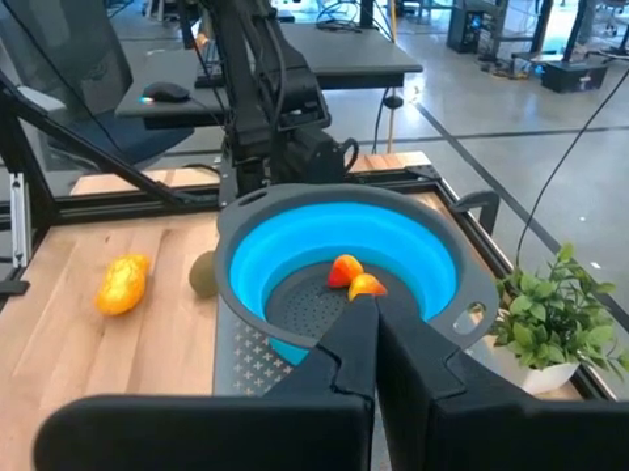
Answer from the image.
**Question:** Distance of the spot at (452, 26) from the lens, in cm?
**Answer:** 508

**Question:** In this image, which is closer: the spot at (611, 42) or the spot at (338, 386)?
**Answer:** spot at (338, 386)

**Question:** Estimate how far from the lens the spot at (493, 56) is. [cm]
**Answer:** 457

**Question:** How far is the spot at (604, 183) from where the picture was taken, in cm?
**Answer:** 254

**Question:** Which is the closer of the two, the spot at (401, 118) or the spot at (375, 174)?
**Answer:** spot at (375, 174)

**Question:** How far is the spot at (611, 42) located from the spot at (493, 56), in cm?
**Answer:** 156

